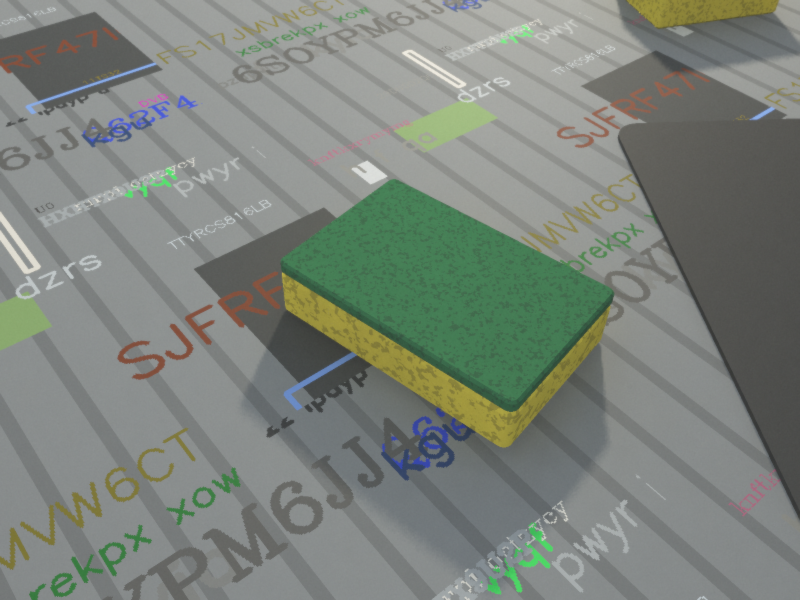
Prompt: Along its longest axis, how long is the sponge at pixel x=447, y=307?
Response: 11.3 centimeters end to end.

